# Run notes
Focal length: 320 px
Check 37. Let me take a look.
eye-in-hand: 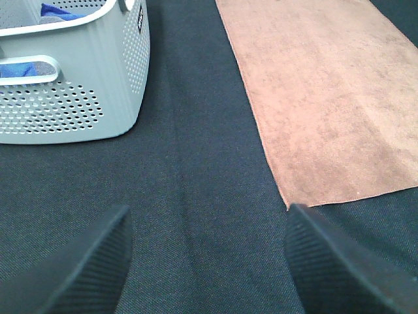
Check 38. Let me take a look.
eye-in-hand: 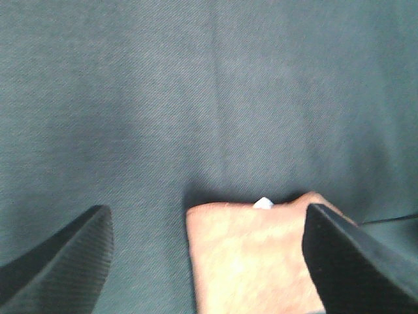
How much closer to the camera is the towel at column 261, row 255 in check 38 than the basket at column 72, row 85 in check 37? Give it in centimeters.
7.2 centimeters.

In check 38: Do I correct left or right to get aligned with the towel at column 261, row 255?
Right.

